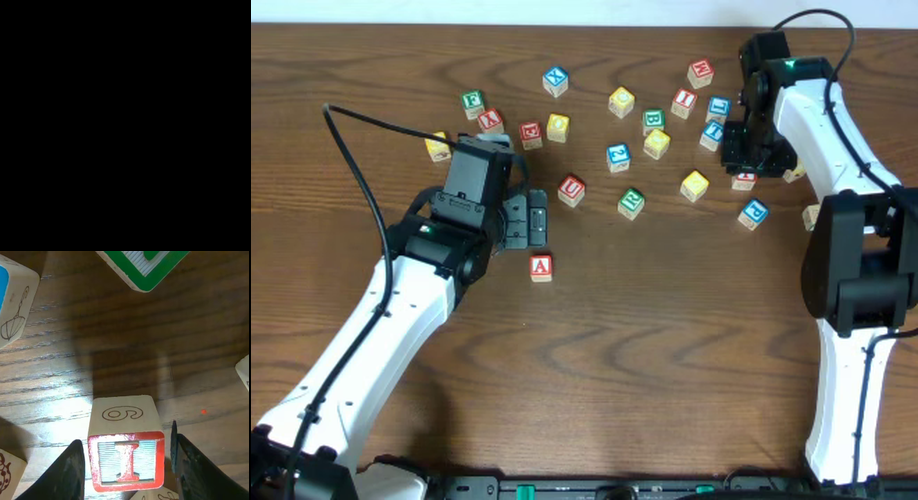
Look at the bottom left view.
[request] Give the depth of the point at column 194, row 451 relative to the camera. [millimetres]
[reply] 76 mm
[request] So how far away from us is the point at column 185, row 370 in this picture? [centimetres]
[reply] 11.1 cm
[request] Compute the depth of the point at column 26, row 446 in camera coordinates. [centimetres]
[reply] 12.2 cm
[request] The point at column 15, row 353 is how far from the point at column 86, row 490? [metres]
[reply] 0.090 m
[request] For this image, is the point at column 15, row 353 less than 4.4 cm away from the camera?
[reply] no
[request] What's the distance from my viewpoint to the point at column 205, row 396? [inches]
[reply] 4.6 in
